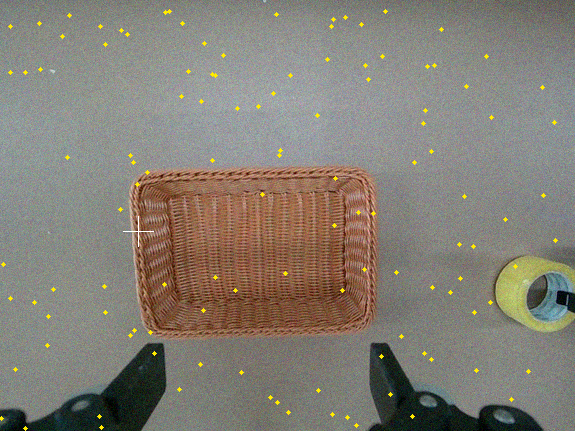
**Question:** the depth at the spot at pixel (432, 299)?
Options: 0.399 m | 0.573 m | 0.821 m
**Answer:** 0.573 m

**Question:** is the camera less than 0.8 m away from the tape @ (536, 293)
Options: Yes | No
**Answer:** Yes

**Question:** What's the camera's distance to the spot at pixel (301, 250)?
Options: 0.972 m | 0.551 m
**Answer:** 0.551 m

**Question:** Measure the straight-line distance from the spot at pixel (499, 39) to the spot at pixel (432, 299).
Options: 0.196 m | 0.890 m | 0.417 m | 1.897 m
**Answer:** 0.417 m

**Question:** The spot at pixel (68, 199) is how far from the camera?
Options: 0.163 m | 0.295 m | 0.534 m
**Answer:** 0.534 m

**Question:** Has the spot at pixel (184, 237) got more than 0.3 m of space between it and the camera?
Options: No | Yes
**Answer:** Yes

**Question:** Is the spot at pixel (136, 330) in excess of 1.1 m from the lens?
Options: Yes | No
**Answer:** No

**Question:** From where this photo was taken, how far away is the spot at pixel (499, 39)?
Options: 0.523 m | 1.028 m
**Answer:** 0.523 m

